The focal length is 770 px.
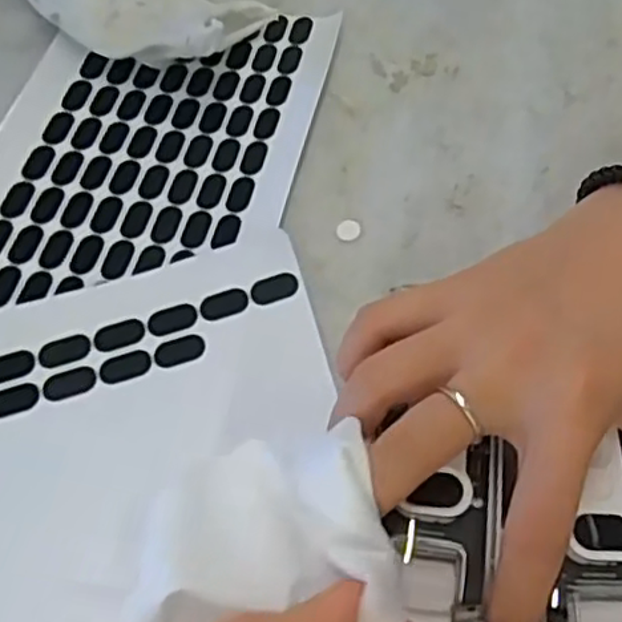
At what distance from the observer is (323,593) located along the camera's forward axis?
201 mm

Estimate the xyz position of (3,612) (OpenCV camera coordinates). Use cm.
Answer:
(-9.0, 8.9, 26.7)

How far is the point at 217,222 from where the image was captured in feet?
1.080

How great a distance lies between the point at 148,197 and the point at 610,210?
7.55 inches

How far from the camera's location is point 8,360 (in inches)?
12.06

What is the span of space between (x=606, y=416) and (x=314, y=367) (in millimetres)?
113

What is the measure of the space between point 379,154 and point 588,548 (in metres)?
0.188

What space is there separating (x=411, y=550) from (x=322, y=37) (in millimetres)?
245

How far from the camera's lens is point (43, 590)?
269 millimetres

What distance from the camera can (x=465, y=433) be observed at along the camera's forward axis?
0.222 meters

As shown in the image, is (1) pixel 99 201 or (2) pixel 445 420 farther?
(1) pixel 99 201

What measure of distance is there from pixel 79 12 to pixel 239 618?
283 millimetres

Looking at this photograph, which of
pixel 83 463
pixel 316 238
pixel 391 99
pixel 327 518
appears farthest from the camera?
pixel 391 99

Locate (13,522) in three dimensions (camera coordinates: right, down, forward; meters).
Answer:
(-0.093, 0.066, 0.282)

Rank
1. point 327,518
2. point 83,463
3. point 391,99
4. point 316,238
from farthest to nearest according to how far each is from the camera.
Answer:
1. point 391,99
2. point 316,238
3. point 83,463
4. point 327,518

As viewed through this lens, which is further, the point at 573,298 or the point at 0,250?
the point at 0,250

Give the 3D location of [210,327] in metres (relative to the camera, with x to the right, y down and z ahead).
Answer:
(-0.035, 0.005, 0.303)

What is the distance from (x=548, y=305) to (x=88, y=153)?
219mm

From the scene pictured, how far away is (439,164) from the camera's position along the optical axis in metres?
0.334

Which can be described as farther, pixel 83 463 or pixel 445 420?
pixel 83 463

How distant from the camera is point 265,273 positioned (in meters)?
0.307

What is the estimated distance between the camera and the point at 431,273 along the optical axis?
313 mm

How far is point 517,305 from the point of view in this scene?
235 mm
